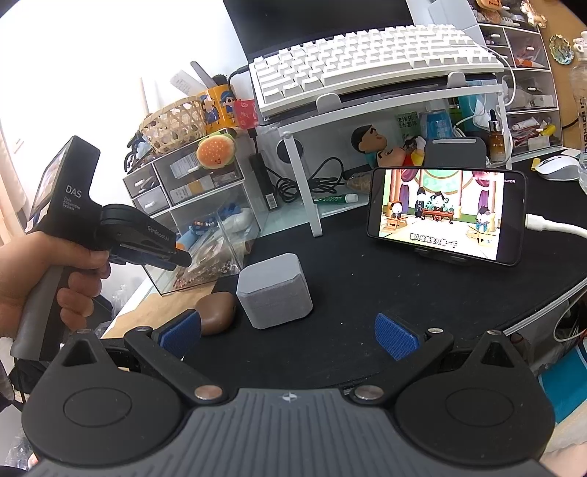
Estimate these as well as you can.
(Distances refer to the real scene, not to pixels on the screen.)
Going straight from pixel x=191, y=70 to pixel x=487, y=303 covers 57.0 centimetres.
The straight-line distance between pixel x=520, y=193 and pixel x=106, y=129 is 76.8 centimetres.
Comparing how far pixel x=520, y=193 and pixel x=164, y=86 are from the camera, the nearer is pixel x=520, y=193.
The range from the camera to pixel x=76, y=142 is 15.2 centimetres.
